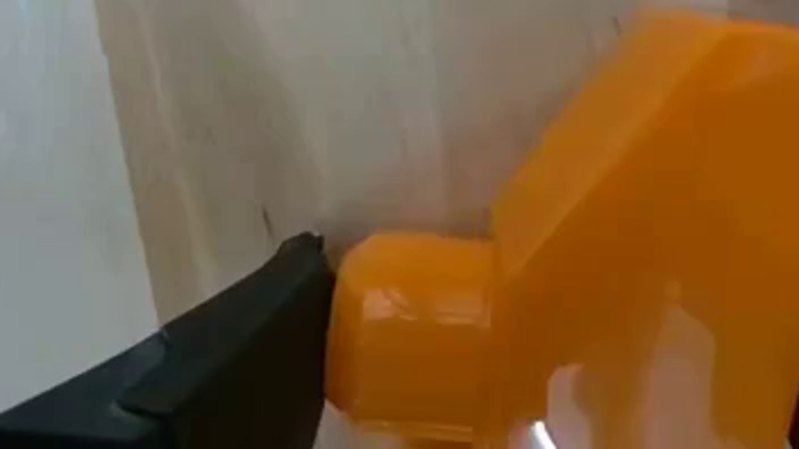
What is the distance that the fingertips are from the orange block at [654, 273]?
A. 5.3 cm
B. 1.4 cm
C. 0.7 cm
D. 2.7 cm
D
